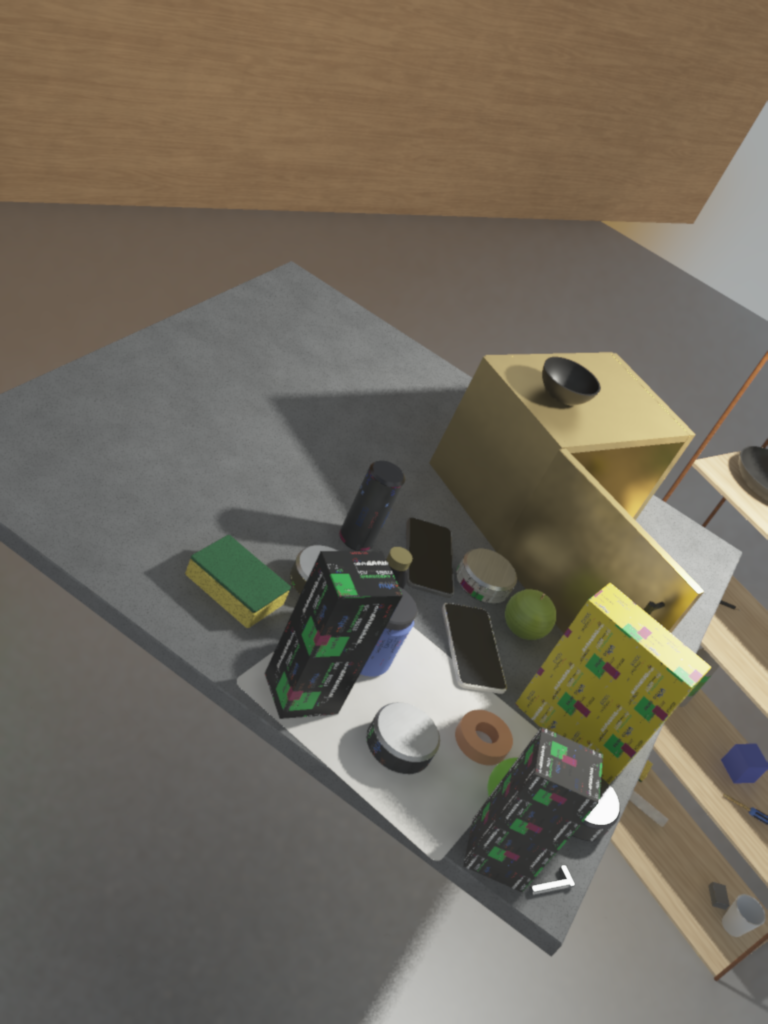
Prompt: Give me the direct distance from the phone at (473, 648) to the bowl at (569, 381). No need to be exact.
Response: That's roughly 0.5 m.

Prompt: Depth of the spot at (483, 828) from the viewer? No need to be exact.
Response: I'd estimate 1.2 m.

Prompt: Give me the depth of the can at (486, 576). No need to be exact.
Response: Around 1.5 m.

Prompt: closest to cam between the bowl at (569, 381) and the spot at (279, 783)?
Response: Looks like the bowl at (569, 381).

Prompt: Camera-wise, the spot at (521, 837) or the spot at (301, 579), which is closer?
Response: Going with the spot at (521, 837).

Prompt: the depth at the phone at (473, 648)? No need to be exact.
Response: Looks like 1.5 m.

